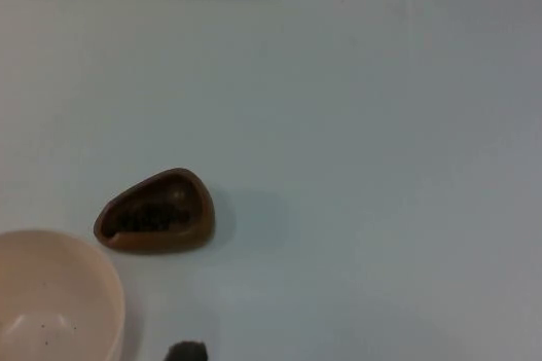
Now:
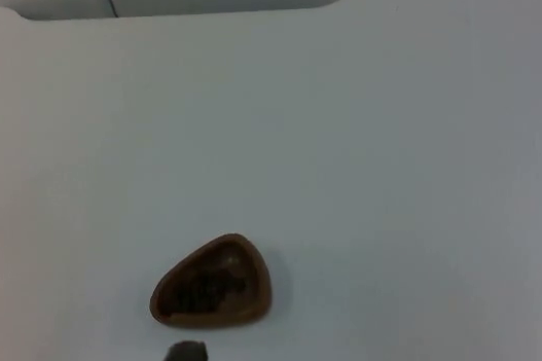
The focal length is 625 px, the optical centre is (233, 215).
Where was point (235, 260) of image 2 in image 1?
[180, 195]
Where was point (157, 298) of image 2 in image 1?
[101, 223]
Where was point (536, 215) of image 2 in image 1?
[462, 167]
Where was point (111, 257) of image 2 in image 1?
[57, 192]
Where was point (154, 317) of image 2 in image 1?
[98, 239]
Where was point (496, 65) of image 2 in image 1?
[429, 49]
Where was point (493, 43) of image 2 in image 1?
[427, 33]
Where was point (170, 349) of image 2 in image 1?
[110, 270]
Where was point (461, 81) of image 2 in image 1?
[398, 61]
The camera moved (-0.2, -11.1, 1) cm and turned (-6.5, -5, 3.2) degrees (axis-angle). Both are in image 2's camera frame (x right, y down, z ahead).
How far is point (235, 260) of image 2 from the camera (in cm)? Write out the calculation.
In image 1: (180, 195)
Lens distortion: small
With the camera's turn undone = (180, 195) rotated by (6.5, 5, -3.2) degrees = (231, 125)
Shift in y = 125 − 260 = -135 px
Pixels from centre = 125 − 215 = -90 px
Depth = (focal length × move down − pixels from centre × move ahead) ÷ shift = (625 × (-11.1) − (-90) × 1) ÷ (-135) = (-6937.5 − (-90)) ÷ (-135) = -6847.5 ÷ (-135) = 50.7 cm
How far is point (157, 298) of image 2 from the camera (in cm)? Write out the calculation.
In image 1: (101, 223)
Lens distortion: small
With the camera's turn undone = (101, 223) rotated by (6.5, 5, -3.2) degrees = (155, 158)
Shift in y = 158 − 298 = -140 px
Pixels from centre = 158 − 215 = -57 px
Depth = (focal length × move down − pixels from centre × move ahead) ÷ shift = (625 × (-11.1) − (-57) × 1) ÷ (-140) = (-6937.5 − (-57)) ÷ (-140) = -6880.5 ÷ (-140) = 49.1 cm
